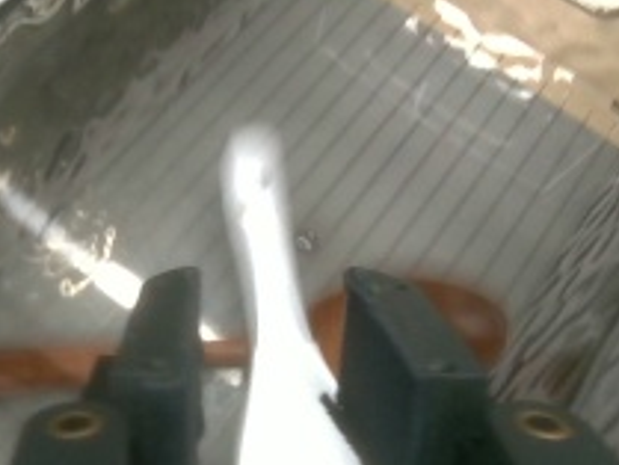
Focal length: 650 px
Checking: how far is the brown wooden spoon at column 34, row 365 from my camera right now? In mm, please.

190 millimeters

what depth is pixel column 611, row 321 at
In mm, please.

162 millimeters

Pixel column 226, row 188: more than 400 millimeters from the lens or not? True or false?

false

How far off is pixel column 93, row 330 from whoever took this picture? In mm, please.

205 millimeters

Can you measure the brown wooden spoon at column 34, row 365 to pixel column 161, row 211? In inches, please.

2.7 inches

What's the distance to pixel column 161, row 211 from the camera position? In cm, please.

22.7 centimeters

